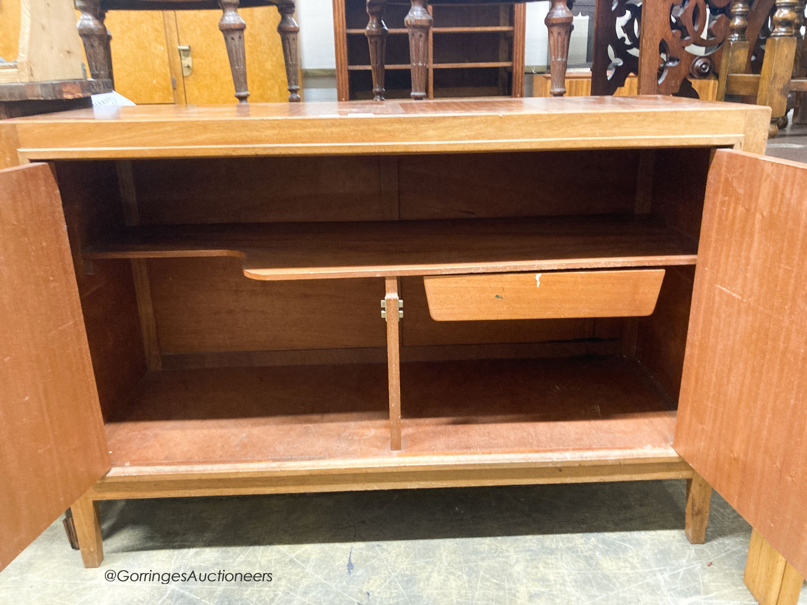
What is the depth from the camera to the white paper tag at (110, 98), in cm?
183.8
